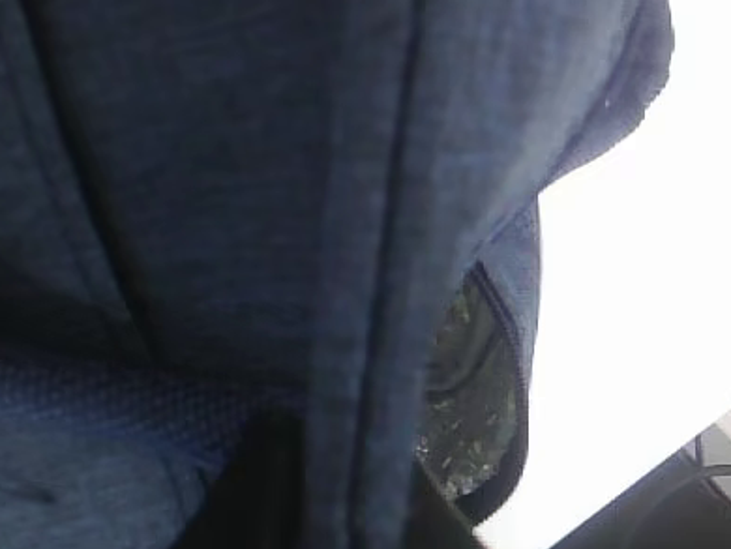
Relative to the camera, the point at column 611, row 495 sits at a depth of 34.8 cm.
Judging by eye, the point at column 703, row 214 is 32.8 cm from the camera.
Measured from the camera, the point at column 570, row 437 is 33.5 cm away.
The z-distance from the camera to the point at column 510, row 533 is 33.7 cm.
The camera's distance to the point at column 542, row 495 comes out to 33.7 cm.
